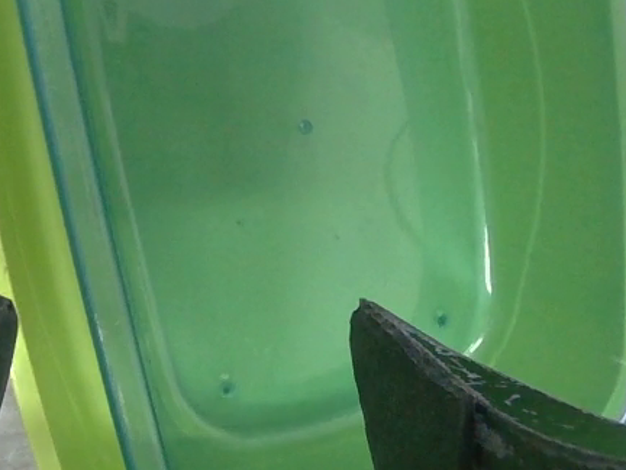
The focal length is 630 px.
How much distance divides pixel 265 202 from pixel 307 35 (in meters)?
0.088

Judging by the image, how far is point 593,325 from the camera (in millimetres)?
327

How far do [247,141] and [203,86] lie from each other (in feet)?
0.114

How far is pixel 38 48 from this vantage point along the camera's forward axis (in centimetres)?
18.5

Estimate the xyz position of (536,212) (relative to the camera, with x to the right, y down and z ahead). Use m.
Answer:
(0.112, -0.012, 0.343)

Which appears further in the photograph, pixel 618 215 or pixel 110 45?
pixel 618 215

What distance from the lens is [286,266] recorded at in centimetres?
32.9

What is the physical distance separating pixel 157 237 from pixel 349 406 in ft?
0.439

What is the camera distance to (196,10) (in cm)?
29.6

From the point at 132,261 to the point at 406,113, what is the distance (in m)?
0.168

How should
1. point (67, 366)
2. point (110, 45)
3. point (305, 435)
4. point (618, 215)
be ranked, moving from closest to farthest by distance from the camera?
point (67, 366) < point (110, 45) < point (618, 215) < point (305, 435)

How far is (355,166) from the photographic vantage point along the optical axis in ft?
1.119

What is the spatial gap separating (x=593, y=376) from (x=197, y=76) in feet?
0.785

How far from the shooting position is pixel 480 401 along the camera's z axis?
9.0cm

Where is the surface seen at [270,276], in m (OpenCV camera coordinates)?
(-0.023, 0.021, 0.326)

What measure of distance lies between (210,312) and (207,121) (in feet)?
0.313

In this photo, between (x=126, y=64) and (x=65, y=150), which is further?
(x=126, y=64)

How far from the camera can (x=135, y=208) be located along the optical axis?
0.952 feet

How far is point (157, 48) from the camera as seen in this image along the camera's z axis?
290 mm

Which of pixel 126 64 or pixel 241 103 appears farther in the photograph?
pixel 241 103

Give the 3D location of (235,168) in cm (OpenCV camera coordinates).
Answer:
(-4.0, -3.3, 31.2)

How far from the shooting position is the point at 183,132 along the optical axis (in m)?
0.299

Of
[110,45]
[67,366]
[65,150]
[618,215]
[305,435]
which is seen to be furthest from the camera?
[305,435]
